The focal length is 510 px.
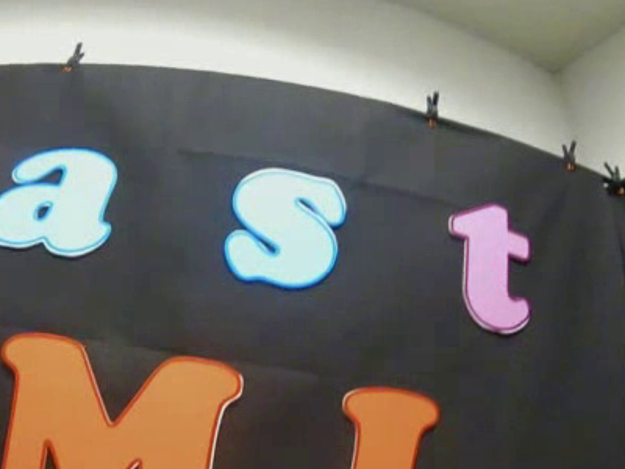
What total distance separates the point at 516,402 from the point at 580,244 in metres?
0.456

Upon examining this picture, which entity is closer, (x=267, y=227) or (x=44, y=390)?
(x=44, y=390)

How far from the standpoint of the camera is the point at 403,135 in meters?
1.063

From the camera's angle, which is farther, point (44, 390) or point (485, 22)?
point (485, 22)

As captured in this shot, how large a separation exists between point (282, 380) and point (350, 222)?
343 mm

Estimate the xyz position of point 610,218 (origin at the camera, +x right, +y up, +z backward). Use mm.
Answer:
(704, 96, -1094)

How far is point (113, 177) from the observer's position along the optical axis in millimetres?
857

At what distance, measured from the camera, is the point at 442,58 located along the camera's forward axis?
6.257 ft

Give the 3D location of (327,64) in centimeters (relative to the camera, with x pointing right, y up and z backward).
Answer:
(5.8, 67.8, -168.1)

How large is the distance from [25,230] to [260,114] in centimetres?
50.2

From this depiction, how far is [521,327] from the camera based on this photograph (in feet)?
2.883

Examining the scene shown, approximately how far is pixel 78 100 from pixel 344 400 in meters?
0.842

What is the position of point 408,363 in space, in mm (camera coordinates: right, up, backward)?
(155, -229, -781)

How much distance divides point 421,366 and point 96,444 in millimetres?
519

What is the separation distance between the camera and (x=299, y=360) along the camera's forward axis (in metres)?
0.741

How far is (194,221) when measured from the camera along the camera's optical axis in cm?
83.5

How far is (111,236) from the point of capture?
79.1 cm

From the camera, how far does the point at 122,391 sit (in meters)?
0.658

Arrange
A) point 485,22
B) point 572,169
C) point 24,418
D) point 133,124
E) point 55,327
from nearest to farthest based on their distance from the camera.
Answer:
1. point 24,418
2. point 55,327
3. point 133,124
4. point 572,169
5. point 485,22

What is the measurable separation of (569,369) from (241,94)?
0.886 m

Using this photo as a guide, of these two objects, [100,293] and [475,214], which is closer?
[100,293]

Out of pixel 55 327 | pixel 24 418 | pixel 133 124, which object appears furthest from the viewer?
pixel 133 124

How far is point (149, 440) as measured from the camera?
2.055 feet
